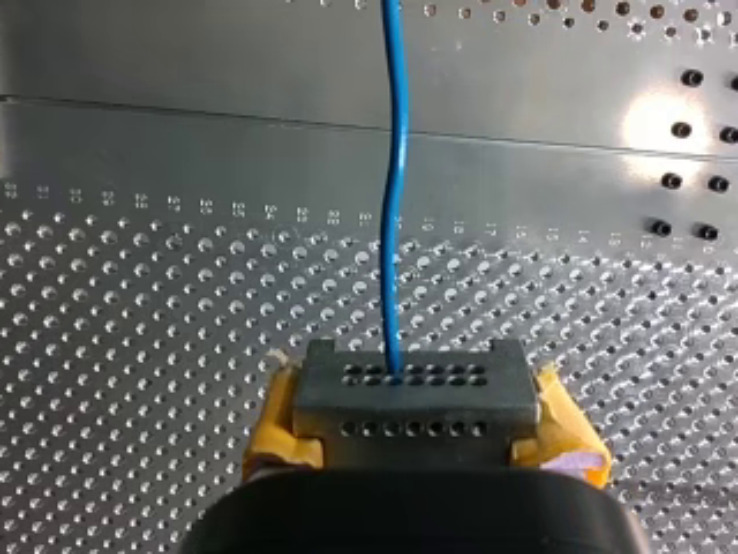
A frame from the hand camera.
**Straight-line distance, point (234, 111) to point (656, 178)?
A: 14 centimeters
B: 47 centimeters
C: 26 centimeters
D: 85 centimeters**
C

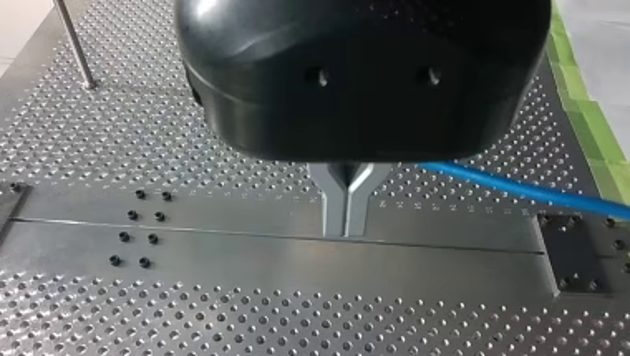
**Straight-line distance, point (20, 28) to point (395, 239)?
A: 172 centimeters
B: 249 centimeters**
A

